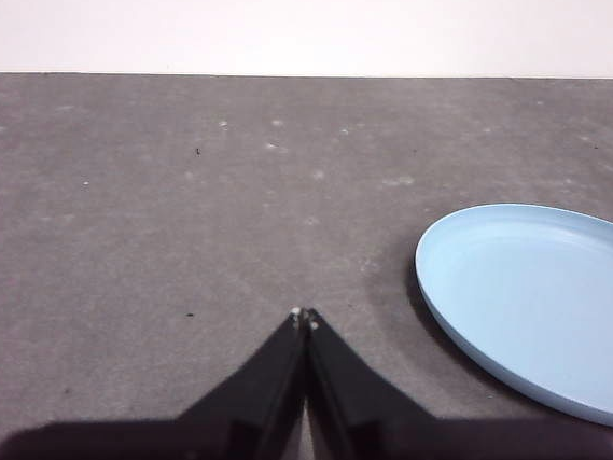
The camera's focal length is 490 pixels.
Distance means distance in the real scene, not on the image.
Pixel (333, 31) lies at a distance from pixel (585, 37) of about 43.6 centimetres.
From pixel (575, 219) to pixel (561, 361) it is 15.3 centimetres.
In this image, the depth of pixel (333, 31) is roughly 75.3 centimetres.
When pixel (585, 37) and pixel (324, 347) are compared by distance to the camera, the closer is pixel (324, 347).
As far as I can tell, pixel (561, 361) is 29.1 centimetres from the camera.
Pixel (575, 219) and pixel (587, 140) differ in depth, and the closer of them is pixel (575, 219).
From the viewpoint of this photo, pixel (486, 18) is 78.3 centimetres away.
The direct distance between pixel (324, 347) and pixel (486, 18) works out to 81.8 centimetres.
